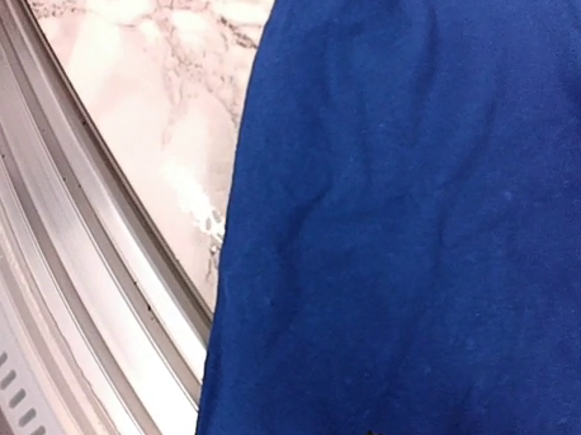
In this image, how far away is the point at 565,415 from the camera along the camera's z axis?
4.42 inches

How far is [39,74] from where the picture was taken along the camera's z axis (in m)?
0.19

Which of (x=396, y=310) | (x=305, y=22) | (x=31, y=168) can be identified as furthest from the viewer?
(x=31, y=168)

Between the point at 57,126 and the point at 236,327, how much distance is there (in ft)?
0.42

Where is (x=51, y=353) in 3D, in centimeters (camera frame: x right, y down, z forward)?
(-10.6, 6.0, 16.8)

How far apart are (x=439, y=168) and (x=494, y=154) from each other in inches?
0.74

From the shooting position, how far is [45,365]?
0.553 ft

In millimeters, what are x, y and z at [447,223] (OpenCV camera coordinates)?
(49, 2, 131)

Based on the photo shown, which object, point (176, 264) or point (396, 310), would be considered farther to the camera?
point (176, 264)

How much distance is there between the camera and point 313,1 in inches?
6.01

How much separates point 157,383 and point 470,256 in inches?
4.75

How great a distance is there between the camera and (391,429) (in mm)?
128

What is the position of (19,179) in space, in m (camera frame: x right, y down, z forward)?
(-0.132, -0.020, 0.186)

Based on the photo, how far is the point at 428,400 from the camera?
126 mm

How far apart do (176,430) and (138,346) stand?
0.118ft

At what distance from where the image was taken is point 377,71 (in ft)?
0.47

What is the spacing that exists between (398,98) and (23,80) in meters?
0.19

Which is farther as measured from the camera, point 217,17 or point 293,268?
point 217,17

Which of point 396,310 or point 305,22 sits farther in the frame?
point 305,22

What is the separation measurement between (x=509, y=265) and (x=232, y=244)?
0.302ft

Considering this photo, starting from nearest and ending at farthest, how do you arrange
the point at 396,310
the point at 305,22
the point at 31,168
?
1. the point at 396,310
2. the point at 305,22
3. the point at 31,168

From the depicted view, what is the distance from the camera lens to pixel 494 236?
127 mm

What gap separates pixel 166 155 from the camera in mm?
163
